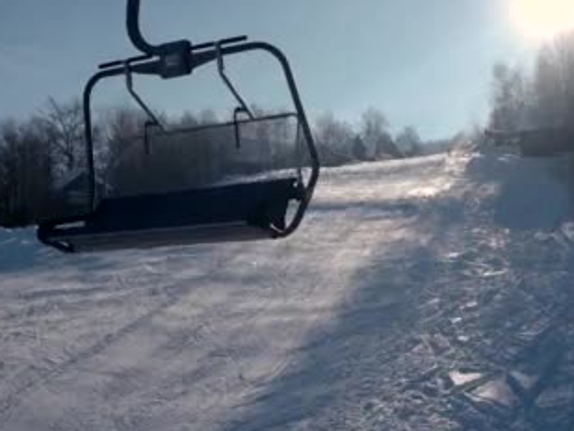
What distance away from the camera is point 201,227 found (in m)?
3.88

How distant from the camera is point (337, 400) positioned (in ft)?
34.9

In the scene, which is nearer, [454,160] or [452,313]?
[452,313]

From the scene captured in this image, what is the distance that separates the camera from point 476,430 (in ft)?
30.3

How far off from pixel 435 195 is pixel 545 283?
52.7 feet

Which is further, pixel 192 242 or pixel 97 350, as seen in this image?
pixel 97 350

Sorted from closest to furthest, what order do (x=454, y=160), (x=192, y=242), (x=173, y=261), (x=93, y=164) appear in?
(x=192, y=242)
(x=93, y=164)
(x=173, y=261)
(x=454, y=160)

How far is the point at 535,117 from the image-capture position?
4547 centimetres

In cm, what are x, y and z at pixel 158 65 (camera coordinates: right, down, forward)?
(-76, -89, 432)

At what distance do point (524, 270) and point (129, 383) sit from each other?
1053 centimetres

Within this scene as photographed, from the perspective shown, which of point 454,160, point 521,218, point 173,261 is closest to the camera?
point 173,261

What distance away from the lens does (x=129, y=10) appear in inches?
169

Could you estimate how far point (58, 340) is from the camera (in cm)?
1476

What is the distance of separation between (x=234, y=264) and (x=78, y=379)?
361 inches

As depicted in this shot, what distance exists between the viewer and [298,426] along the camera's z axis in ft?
32.3

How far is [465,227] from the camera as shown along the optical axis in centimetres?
2496

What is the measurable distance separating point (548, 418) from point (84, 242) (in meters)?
7.25

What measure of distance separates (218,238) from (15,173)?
119 feet

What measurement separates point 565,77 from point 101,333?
3924 centimetres

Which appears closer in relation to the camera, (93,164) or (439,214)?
(93,164)

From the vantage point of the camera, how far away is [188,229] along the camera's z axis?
3920mm

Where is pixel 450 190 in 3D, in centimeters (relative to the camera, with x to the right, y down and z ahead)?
(776, -119, 3372)

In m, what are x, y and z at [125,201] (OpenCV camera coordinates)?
(-1.05, -0.09, 4.77)
